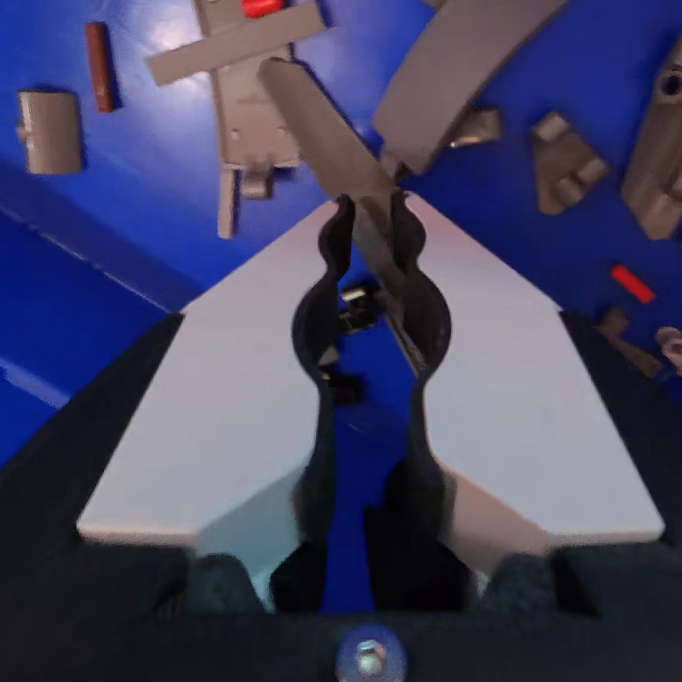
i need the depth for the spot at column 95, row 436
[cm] approx. 7.8 centimeters
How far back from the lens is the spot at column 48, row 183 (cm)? approx. 18.4 centimeters
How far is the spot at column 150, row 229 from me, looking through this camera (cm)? approx. 18.8 centimeters
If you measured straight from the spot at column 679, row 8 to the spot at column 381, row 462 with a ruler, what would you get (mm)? approx. 171 millimeters
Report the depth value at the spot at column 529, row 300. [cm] approx. 9.5 centimeters
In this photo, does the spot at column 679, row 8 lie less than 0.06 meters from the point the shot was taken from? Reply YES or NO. NO
